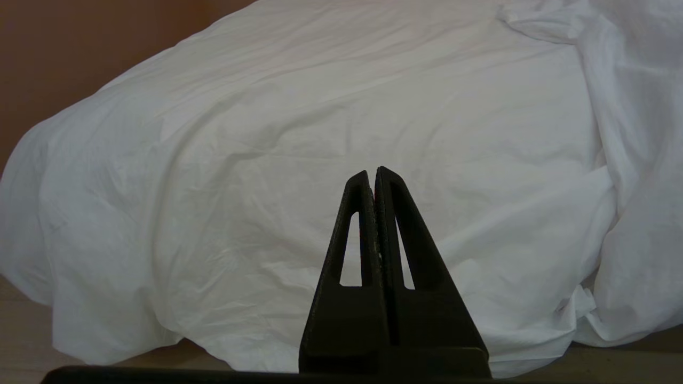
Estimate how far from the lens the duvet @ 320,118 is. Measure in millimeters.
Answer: About 480 millimeters.
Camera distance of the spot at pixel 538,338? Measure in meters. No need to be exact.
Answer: Roughly 0.39 meters.
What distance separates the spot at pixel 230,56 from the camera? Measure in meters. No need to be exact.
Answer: Estimated at 0.72 meters.
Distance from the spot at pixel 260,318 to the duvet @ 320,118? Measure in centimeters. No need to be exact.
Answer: Looks like 32 centimeters.
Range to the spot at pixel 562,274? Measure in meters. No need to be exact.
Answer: Close to 0.40 meters.
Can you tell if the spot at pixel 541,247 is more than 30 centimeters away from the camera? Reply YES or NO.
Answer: YES.
